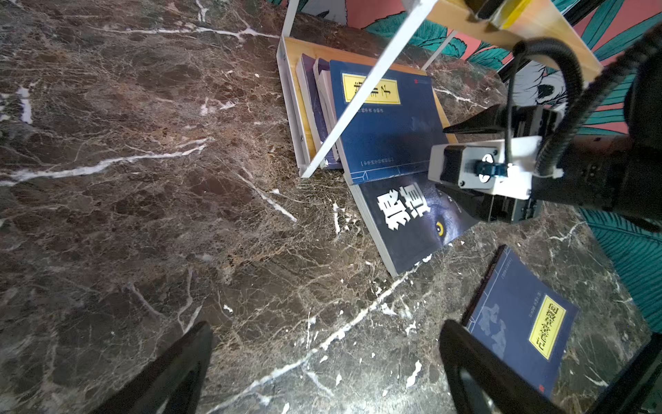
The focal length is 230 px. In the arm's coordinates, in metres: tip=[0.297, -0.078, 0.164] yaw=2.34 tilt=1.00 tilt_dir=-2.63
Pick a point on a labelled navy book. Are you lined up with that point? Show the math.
Labelled navy book: pixel (414, 220)
Where the gripper would land if lowered straight down: (262, 332)
Offset right in the image: about 0.195 m
Offset up in the image: about 0.129 m
Image right, in the arm's axes = (cos(yaw), sin(yaw)) = (cos(2.34), sin(2.34)) = (-0.696, 0.718)
Image up, in the arm's axes = (-sin(yaw), cos(yaw)) = (-0.718, -0.696)
Move = offset right * image right + offset up * image up = 0.195 * (-0.696, 0.718) + 0.129 * (-0.718, -0.696) = (-0.228, 0.050) m
New position = tip + move = (0.297, -0.078) + (-0.228, 0.050) = (0.069, -0.028) m
Length of the move = sqrt((-0.228)^2 + 0.050^2) = 0.233 m
Lined up (within 0.02 m)? 0.233 >= 0.02, so no
